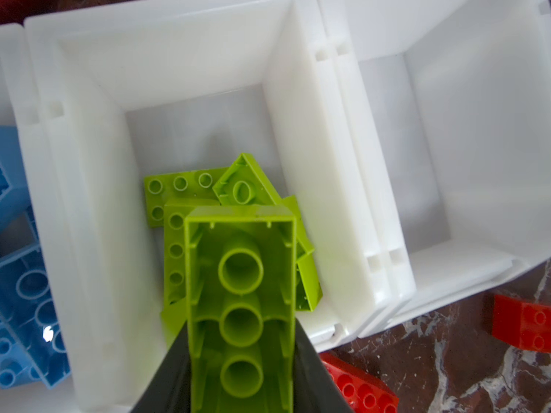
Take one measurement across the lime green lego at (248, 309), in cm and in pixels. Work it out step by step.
True size ≈ 3.2 cm
Edge pixels: (185, 309), (294, 309)
Apparent size = 294 - 185 = 109 px
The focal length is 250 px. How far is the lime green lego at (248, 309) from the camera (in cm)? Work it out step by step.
Depth = focal length × true size / apparent size = 250 × 3.2 / 109 = 7.3 cm
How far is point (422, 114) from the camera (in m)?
0.196
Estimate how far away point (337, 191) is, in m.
0.111
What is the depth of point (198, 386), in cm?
7.6
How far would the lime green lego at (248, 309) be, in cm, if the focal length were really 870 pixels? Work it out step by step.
Depth = focal length × true size / apparent size = 870 × 3.2 / 109 = 25.5 cm
